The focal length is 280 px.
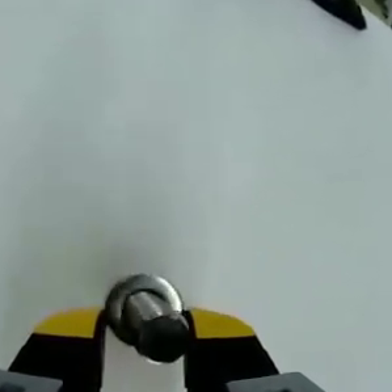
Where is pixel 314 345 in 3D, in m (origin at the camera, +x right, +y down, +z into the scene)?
(0.091, 0.106, 0.169)

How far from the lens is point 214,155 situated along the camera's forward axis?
171 millimetres

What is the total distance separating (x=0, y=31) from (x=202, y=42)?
0.157 metres

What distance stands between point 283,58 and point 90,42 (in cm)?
16.0

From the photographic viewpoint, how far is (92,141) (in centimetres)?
14.9

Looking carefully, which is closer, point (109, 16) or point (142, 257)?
point (142, 257)

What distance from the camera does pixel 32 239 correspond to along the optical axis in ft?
0.418

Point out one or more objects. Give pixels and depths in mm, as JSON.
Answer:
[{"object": "washer", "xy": [141, 283], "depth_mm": 125}]

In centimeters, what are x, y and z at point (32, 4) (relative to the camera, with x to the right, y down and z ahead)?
(-12.2, -15.7, 15.5)

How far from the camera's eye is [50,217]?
0.133 metres

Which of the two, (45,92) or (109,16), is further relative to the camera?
(109,16)

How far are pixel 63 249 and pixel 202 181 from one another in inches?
3.46

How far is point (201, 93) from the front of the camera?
0.179m

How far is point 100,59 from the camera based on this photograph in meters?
0.162

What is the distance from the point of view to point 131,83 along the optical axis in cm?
16.5

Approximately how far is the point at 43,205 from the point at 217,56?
0.523ft

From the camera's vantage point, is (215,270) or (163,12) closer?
(215,270)

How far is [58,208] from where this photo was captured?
135 millimetres
